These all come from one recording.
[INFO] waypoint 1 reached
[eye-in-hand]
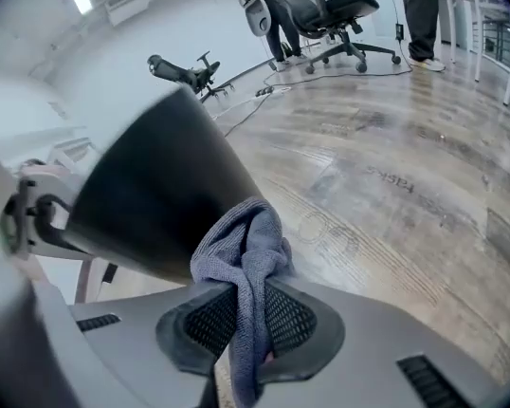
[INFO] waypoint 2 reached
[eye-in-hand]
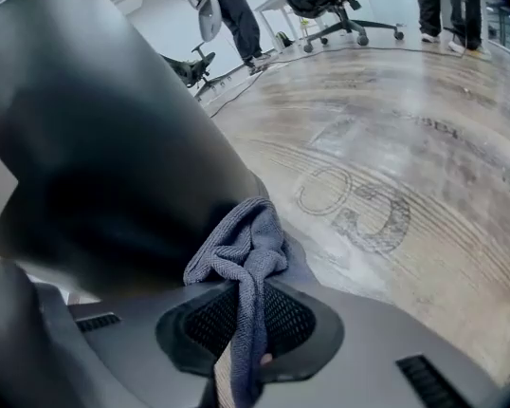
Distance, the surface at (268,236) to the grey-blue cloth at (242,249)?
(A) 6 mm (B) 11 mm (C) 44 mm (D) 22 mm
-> (D)
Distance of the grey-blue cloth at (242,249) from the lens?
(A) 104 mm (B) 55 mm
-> (A)
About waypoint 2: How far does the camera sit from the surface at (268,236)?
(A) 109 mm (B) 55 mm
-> (A)
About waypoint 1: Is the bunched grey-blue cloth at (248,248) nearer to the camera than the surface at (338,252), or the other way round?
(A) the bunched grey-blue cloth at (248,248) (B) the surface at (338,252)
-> (A)
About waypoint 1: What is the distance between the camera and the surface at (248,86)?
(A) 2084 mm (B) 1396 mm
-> (B)
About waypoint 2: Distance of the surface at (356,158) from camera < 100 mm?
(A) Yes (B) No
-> (B)
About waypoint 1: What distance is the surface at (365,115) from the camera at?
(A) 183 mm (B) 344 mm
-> (B)
